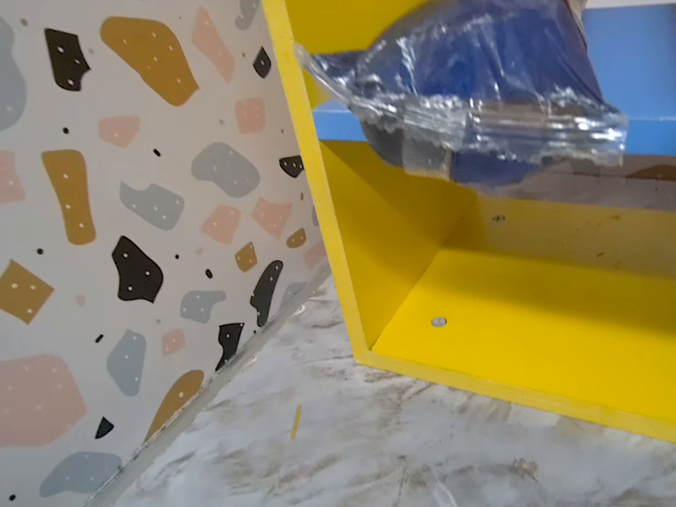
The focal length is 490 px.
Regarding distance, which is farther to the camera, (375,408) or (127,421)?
(127,421)

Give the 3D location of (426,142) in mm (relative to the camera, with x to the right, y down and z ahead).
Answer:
(25, -28, 135)

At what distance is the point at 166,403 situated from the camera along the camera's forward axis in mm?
369

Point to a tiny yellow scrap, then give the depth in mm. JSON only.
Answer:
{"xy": [296, 422], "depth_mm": 272}

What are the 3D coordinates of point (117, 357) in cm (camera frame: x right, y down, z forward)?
(-13.8, 6.4, 34.0)

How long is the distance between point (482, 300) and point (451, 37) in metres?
0.201

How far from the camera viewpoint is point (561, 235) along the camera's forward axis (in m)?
0.338

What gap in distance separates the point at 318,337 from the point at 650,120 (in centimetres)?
23.1

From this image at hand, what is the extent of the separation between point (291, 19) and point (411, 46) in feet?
0.310

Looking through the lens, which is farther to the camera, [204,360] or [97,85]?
[204,360]

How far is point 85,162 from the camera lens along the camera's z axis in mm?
320

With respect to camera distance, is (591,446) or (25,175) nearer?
(591,446)

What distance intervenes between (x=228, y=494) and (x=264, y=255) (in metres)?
0.221

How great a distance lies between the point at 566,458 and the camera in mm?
208

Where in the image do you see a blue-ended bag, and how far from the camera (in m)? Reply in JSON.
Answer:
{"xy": [476, 74], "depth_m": 0.125}

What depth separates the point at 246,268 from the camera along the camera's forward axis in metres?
0.421

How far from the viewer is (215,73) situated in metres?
0.387

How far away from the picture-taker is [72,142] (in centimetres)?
31.4

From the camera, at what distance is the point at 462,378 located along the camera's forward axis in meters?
0.258
